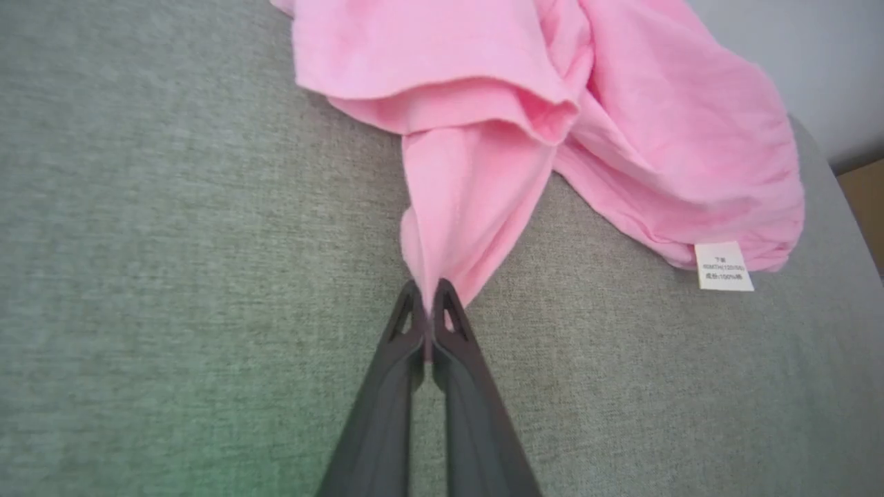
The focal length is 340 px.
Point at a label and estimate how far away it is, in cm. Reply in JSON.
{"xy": [722, 273], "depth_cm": 15.6}
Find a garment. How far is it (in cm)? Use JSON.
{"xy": [590, 90], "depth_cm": 14.3}
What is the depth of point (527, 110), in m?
0.113
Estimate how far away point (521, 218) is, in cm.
12.5
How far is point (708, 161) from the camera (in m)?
0.145
